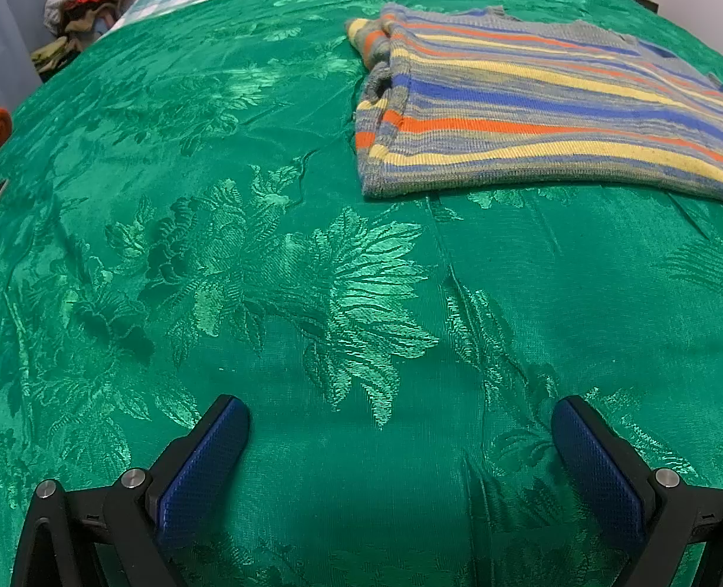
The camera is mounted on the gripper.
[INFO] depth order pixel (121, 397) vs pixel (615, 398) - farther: pixel (121, 397)
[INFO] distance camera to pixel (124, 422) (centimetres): 11.1
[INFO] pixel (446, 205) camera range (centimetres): 14.7
